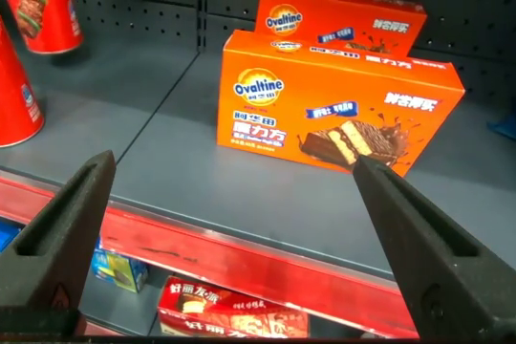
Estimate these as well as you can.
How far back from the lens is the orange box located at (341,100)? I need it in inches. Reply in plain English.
Along the camera's viewing axis, the orange box located at (341,100) is 9.6 inches out.

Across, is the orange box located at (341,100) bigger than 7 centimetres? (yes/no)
yes

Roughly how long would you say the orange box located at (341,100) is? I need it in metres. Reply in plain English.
Tip to tip, the orange box located at (341,100) measures about 0.172 metres.

